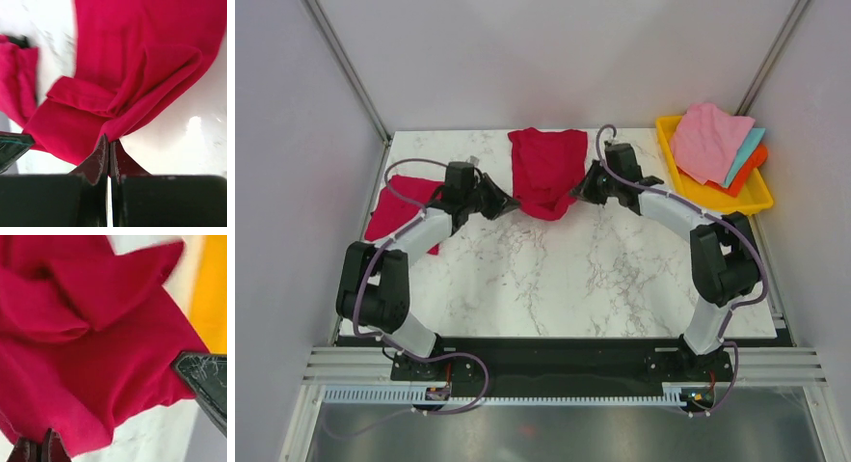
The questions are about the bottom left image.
As far as I can tell, the cloth at column 48, row 316 is 23.5 cm from the camera.
The photo places point column 194, row 460 at a depth of 83.2 cm.
Between point column 218, row 250 and point column 26, row 250, the one closer to the camera is point column 26, row 250.
Between point column 187, row 254 and point column 127, row 407, the nearer to the camera turns out to be point column 127, row 407.
The camera is separated from point column 197, row 240 by 56.6 cm.
